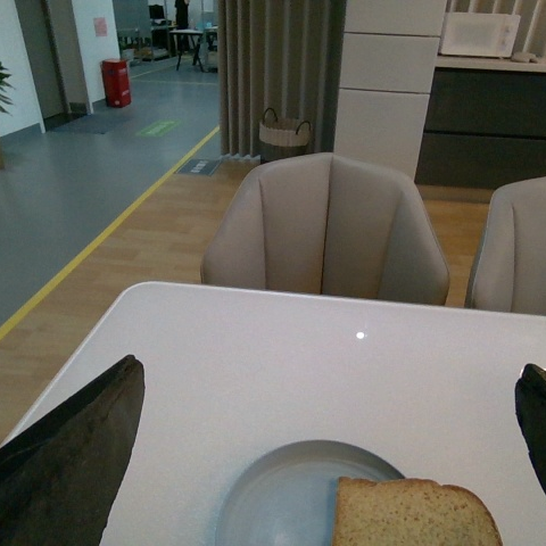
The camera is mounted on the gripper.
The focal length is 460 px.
Operator: How far should you strafe to line up with the plate at column 276, row 501?
Robot: Left 17 mm.
Operator: How big a vertical shift, in the tool frame, aims the gripper at the plate at column 276, row 501?
a. down 341 mm
b. up 341 mm
Robot: a
